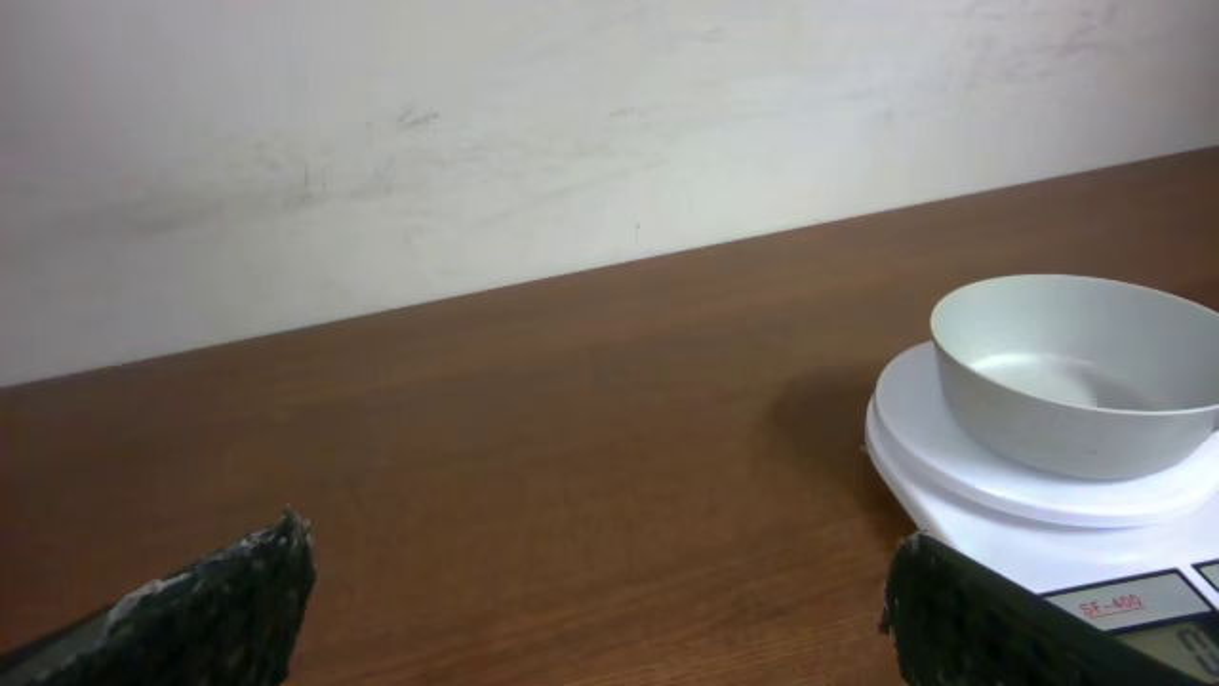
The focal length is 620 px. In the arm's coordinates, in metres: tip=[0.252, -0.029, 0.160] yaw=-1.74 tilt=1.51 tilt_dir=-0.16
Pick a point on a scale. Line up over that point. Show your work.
Scale: pixel (1107, 544)
Where the gripper would land: below the image
Gap right in the image ≈ 0.184 m
Gap up in the image ≈ 0.114 m
Image right, in the arm's axes = (cos(yaw), sin(yaw)) = (cos(-1.74), sin(-1.74)) = (-0.168, -0.986)
Image up, in the arm's axes = (-sin(yaw), cos(yaw)) = (0.986, -0.168)
Move = gap right × image right + gap up × image up = 0.184 × (-0.168, -0.986) + 0.114 × (0.986, -0.168) = (0.081, -0.201) m
New position = tip + move = (0.252, -0.029) + (0.081, -0.201) = (0.333, -0.230) m
Length of the move = √(0.081² + (-0.201)²) = 0.217 m
Lined up before the move (within 0.02 m)? 0.217 ≥ 0.02, so no
